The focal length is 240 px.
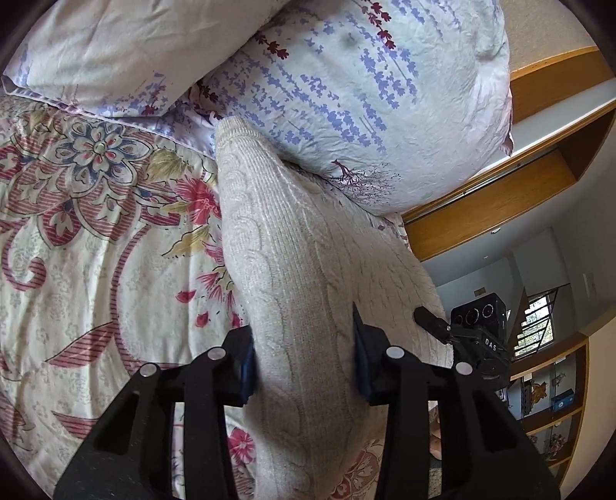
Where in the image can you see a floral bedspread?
(96,250)

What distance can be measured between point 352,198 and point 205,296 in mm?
266

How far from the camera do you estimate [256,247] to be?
0.099 metres

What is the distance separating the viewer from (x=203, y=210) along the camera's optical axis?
0.503 ft

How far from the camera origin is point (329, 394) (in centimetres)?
8.0

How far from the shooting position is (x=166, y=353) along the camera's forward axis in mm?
98

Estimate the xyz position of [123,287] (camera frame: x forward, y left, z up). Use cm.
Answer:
(9.3, 9.3, -1.8)

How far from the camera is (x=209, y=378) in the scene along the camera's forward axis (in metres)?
0.064

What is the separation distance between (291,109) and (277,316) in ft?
0.554

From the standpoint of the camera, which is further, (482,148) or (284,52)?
(482,148)

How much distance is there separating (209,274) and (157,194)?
63mm

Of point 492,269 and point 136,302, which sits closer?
point 136,302

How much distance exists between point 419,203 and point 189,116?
341 millimetres

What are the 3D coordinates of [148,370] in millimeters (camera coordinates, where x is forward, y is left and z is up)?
(63, 56, -43)

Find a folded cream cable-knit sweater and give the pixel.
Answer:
(292, 262)

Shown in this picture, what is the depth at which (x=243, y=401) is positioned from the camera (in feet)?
0.220

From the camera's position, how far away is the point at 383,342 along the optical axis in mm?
90

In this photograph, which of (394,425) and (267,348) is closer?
(394,425)

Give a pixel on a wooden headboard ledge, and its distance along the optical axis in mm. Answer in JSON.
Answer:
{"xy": [500, 200], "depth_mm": 1170}

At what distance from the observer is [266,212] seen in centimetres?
10.5
